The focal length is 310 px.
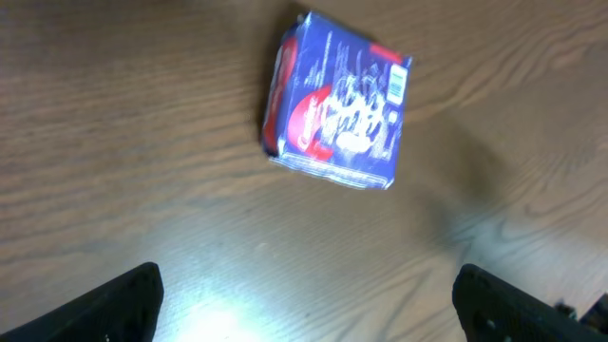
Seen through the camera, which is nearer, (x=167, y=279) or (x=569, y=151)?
(x=167, y=279)

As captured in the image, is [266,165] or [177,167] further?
[266,165]

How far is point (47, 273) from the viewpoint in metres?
0.23

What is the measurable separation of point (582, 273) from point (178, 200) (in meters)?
0.71

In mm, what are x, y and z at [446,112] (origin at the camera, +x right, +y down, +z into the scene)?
(182, -77, 400)

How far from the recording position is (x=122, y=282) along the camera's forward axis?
8.1 cm

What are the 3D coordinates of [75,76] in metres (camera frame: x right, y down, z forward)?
(-0.173, -0.072, 0.229)

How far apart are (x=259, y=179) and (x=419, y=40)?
0.26 metres

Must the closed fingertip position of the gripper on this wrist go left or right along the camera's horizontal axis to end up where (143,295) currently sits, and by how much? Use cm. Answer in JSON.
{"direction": "left", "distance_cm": 4.7}

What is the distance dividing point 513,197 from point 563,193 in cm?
14.6

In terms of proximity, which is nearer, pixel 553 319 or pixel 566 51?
pixel 553 319

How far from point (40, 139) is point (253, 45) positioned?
0.18 meters

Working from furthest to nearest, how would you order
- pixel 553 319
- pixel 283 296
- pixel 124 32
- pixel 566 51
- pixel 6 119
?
pixel 566 51
pixel 283 296
pixel 124 32
pixel 6 119
pixel 553 319

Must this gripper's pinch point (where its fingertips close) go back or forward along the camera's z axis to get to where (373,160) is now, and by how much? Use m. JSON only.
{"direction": "forward", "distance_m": 0.185}

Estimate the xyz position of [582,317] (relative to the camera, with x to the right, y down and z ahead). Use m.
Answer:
(0.515, 0.272, 0.570)

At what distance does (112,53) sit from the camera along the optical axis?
239mm

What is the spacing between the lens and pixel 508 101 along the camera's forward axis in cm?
45.7

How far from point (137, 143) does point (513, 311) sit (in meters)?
0.26

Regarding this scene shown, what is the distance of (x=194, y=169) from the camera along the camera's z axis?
0.27 metres

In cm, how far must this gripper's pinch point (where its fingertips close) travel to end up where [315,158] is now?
16.5

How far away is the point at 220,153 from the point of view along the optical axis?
0.28 meters

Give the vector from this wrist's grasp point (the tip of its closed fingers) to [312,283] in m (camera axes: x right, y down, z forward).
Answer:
(0.007, 0.083, 0.225)

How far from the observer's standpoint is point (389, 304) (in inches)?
14.46

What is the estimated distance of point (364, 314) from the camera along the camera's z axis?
0.35 metres

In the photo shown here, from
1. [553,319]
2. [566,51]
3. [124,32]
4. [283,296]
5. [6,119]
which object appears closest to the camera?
[553,319]

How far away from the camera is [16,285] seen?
21.8cm

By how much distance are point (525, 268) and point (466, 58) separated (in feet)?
1.13
